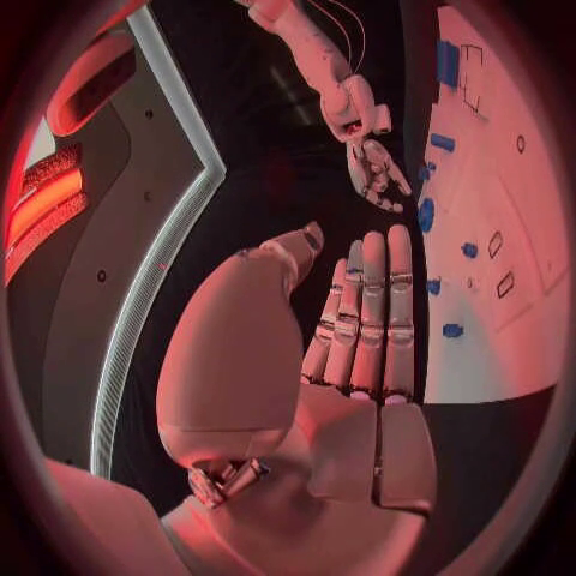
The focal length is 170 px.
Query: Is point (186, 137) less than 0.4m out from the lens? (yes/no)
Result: No.
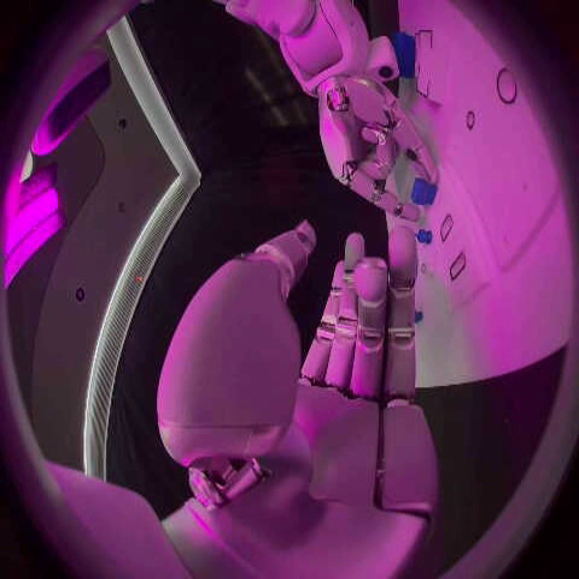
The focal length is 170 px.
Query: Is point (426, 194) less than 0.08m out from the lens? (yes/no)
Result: No.
